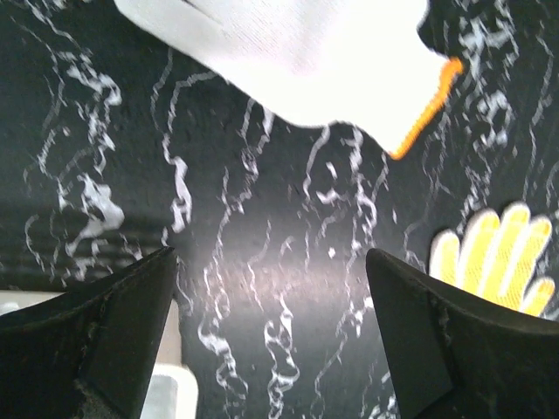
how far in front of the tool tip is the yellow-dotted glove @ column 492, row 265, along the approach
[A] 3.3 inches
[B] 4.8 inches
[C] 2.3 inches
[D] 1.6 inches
[A]
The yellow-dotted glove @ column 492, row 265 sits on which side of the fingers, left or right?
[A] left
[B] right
[B]
